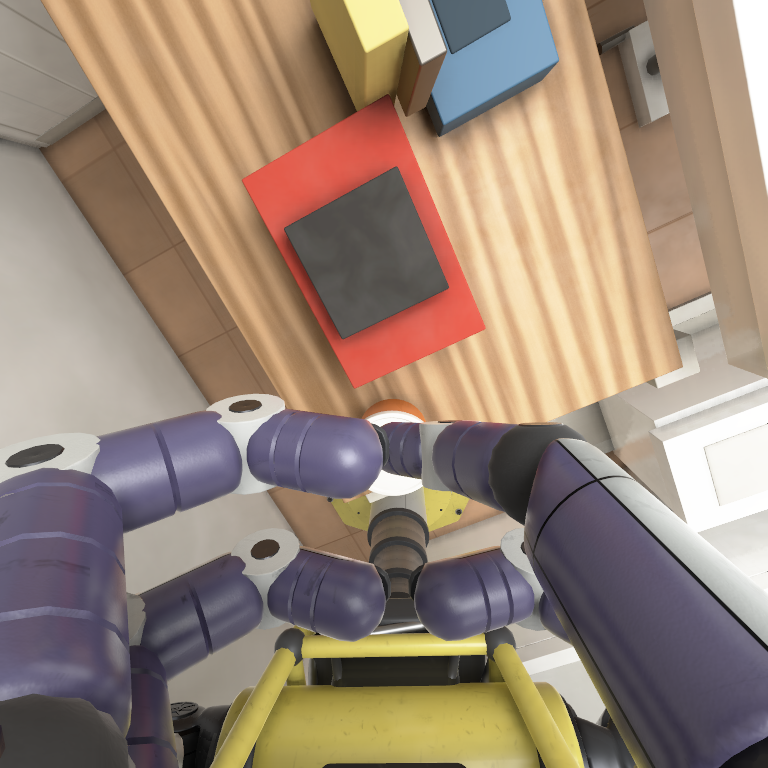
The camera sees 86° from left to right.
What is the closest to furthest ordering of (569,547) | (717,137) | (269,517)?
(569,547), (717,137), (269,517)

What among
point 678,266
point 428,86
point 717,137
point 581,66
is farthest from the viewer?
point 678,266

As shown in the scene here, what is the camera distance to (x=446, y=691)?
24.38 inches

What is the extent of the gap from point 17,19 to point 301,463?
1199 millimetres

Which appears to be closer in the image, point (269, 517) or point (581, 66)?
point (581, 66)

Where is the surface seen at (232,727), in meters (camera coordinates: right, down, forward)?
(-0.203, 0.460, 0.544)

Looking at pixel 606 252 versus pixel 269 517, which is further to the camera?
pixel 269 517

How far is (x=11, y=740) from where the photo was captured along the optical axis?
44mm

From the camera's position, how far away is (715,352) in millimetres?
1137

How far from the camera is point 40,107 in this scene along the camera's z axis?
1.029 meters

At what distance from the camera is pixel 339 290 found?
1.316 ft

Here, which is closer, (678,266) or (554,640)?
(554,640)

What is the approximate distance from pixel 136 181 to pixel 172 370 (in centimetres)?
57.4

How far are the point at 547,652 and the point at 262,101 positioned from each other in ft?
4.174

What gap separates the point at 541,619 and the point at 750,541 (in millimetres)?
1303

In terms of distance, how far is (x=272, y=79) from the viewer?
43.9 cm

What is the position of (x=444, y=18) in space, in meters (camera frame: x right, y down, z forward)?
(0.056, -0.337, 0.375)

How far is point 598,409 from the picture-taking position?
1.373 m

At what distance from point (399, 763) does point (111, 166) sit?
156.1 cm

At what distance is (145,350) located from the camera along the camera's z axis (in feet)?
4.107

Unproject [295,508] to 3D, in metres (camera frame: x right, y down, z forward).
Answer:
(-0.342, 0.482, 1.573)

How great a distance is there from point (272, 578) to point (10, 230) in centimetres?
128.7

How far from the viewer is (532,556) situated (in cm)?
8.9
